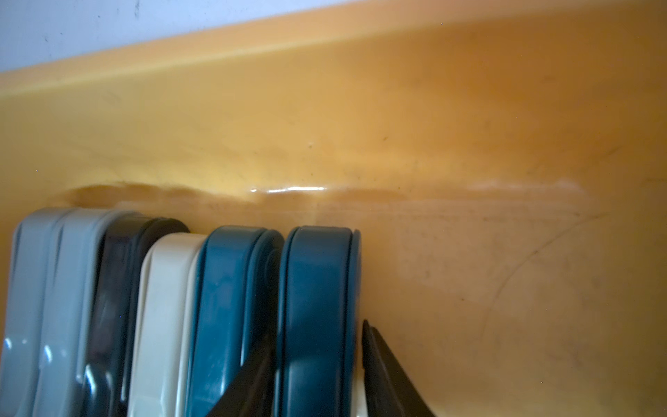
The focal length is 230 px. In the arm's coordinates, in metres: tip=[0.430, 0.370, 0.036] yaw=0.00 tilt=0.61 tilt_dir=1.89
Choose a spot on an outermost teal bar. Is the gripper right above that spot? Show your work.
Outermost teal bar: at (317, 307)
Spot straight below the gripper: (327, 341)
Gap right in the image ≈ -0.001 m
Gap up in the image ≈ 0.017 m
Image right, in the arm's axes = (cos(yaw), sin(yaw)) = (cos(0.00), sin(0.00)) = (1.000, 0.000)
Image up, in the arm's axes = (-sin(yaw), cos(yaw)) = (0.000, 1.000)
Move = gap right × image right + gap up × image up = -0.001 × (1.000, 0.000) + 0.017 × (0.000, 1.000) = (-0.001, 0.017) m
New position = tip + move = (0.430, 0.370) + (-0.001, 0.017) = (0.429, 0.387) m
Length of the move = √((-0.001)² + 0.017²) = 0.017 m
Lined up (within 0.02 m)? 0.017 < 0.02, so yes
